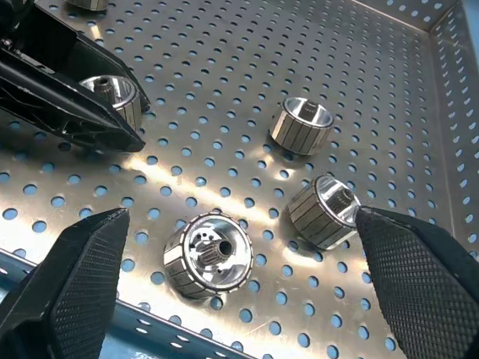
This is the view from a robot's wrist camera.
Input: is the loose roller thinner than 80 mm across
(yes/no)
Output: yes
